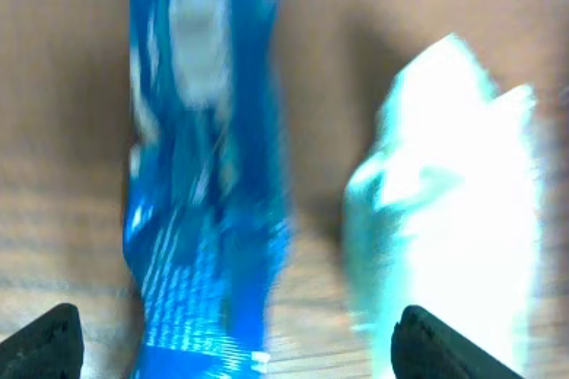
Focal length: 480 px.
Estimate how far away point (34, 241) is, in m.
0.17
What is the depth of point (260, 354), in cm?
14.2
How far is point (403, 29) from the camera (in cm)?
19.8
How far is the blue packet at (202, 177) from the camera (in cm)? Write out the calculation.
True size ≈ 5.1 cm
Endpoints: (129, 176), (284, 179)
Size in pixels = √((284 - 129)² + (179 - 176)²) = 155 px
Depth = focal length · true size / size in pixels = 480 · 5.1 / 155 = 15.8 cm
